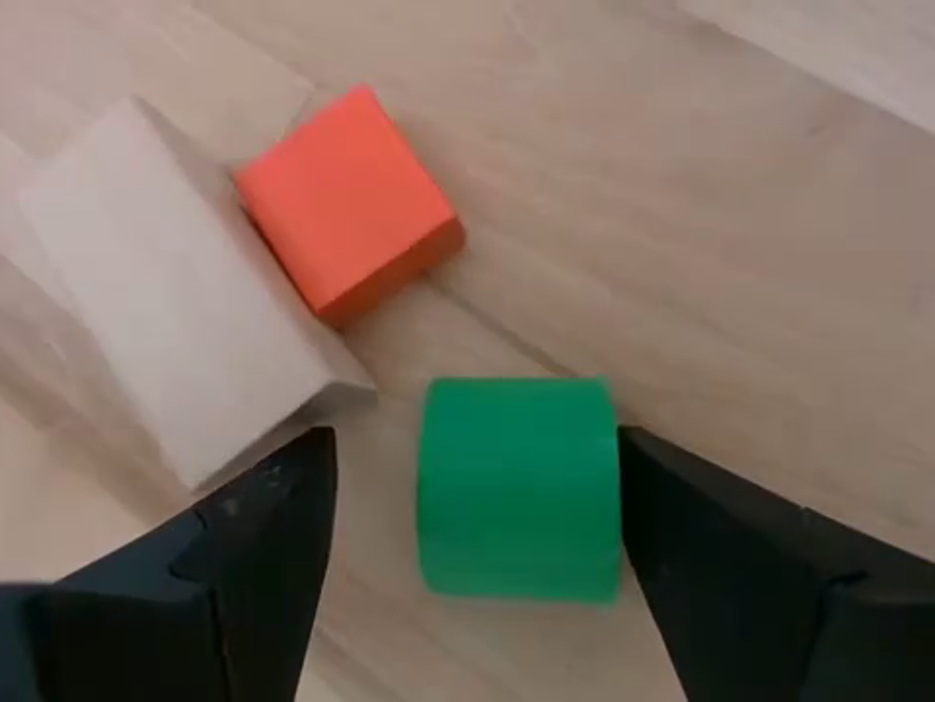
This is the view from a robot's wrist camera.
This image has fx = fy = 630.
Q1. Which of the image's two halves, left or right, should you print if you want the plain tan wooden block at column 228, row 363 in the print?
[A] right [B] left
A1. [B] left

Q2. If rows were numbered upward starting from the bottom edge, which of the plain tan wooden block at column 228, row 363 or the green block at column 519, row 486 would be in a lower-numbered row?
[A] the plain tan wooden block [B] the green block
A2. [B] the green block

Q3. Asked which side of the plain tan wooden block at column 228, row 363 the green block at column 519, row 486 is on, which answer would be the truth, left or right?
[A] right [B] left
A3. [A] right

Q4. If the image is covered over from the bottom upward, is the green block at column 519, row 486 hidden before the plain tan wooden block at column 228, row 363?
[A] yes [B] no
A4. [A] yes

